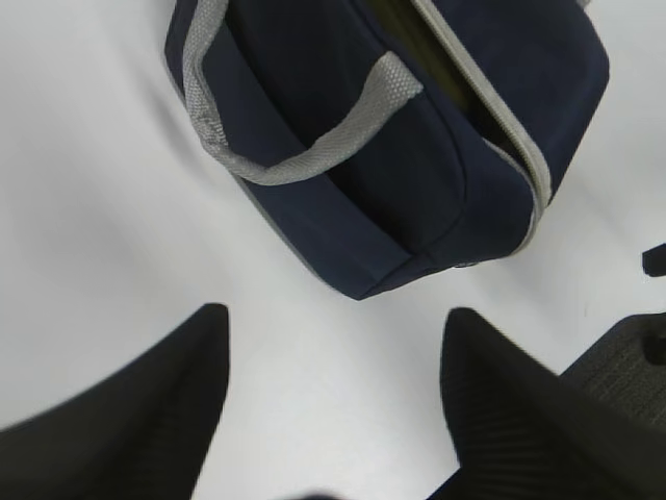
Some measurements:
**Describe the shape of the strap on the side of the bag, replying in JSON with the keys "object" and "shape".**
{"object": "strap", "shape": "curved loop"}

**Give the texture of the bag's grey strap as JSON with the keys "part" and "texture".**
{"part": "strap", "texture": "woven"}

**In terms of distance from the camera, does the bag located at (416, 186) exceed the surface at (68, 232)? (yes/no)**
no

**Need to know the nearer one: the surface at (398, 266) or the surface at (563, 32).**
the surface at (563, 32)

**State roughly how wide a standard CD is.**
about 12 cm

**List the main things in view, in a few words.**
navy bag, dark gripper fingers, dark object at right edge, white surface

